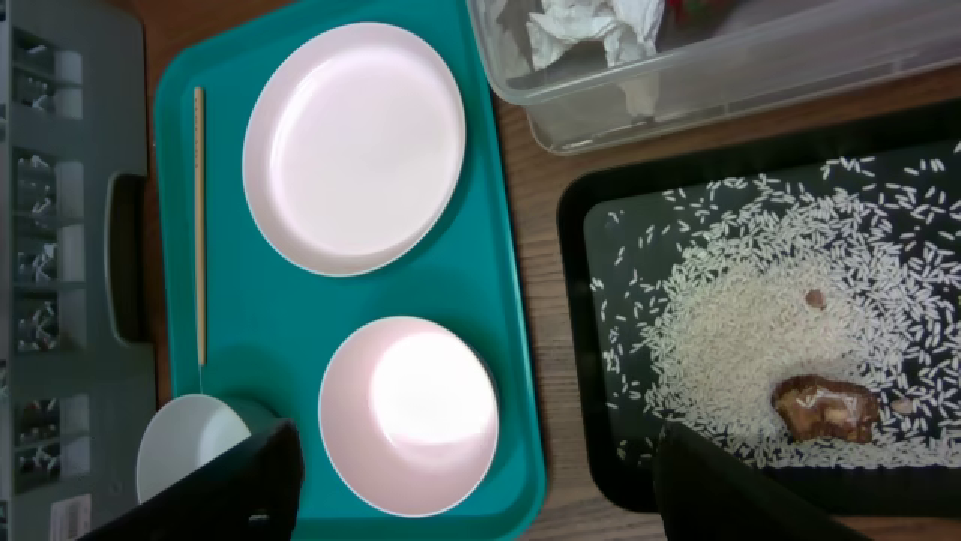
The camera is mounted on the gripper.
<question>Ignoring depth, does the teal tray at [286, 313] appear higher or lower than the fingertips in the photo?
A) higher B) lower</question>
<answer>A)</answer>
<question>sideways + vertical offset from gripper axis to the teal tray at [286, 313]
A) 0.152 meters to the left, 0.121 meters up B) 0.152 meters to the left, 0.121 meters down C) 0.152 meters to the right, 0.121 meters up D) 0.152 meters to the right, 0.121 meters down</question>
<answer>B)</answer>
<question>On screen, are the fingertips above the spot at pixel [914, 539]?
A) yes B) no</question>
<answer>A)</answer>
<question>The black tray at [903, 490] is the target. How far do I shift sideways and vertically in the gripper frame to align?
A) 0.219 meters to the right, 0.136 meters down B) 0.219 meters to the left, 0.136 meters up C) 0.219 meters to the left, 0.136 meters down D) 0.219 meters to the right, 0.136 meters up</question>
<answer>A)</answer>
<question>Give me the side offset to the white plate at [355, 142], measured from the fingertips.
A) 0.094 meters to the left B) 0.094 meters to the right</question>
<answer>A)</answer>
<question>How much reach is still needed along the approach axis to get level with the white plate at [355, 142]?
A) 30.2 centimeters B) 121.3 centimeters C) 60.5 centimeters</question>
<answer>A)</answer>
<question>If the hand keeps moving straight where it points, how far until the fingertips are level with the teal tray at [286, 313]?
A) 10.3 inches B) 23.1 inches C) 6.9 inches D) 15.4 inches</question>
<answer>A)</answer>
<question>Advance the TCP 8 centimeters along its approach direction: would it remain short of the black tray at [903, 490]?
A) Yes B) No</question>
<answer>A)</answer>
